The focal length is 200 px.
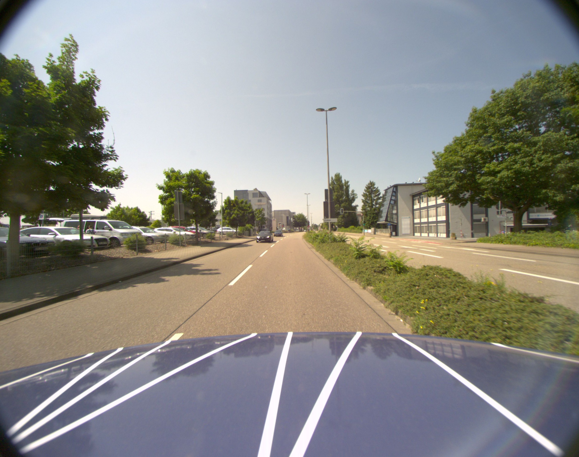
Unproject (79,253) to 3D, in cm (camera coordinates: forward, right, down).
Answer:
(889, -924, 101)

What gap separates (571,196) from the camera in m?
17.9

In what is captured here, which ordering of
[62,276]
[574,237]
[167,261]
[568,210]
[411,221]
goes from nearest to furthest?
[62,276] < [167,261] < [574,237] < [568,210] < [411,221]

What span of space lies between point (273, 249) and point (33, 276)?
11.9 meters

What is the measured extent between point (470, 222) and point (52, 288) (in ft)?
174

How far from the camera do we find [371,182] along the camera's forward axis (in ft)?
226

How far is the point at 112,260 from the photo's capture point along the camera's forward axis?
9.91 meters

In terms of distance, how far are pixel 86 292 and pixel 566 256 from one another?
20953 millimetres

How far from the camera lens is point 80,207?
29.3ft

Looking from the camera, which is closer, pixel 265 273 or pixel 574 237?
pixel 265 273

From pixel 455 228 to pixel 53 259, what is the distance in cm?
5199

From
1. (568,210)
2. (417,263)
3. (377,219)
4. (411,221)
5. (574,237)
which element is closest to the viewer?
(417,263)

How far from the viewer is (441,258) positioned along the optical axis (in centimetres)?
1066

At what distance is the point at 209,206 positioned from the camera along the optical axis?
64.0 feet

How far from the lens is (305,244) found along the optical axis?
68.7 ft

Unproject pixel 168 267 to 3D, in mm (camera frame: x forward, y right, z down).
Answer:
(8749, -5270, 1601)

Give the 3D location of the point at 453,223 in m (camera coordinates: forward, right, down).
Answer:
(39.28, 31.52, -1.33)

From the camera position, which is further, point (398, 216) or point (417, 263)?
point (398, 216)

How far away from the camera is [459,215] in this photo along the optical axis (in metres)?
39.2

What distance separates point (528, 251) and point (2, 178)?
26748mm

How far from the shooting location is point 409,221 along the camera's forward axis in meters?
52.7

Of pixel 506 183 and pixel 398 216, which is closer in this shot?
pixel 506 183

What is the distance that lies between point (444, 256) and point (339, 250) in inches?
250
